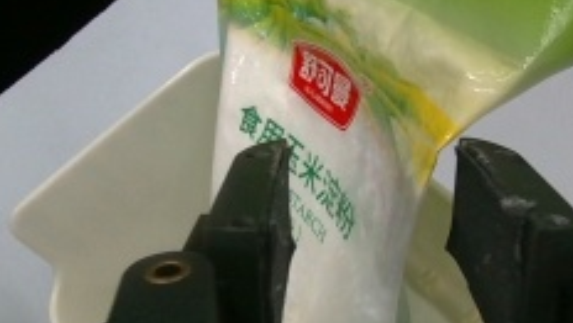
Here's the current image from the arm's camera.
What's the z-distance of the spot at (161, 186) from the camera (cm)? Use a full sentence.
The spot at (161, 186) has a depth from the camera of 26 centimetres.
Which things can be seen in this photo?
There is a plastic bag with Chinese writing, a pale flat-sided object behind it, and two dark gripper jaws on a light surface.
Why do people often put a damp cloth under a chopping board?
It stops the board from sliding around while they cut.
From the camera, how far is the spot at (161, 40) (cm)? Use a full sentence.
The scene depth at the spot at (161, 40) is 40 centimetres.
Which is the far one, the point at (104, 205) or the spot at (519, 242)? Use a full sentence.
Comparing the point at (104, 205) with the spot at (519, 242), the object at greater depth is the point at (104, 205).
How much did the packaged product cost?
The photo doesn't show a price, so I can't tell.
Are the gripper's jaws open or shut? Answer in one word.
Open
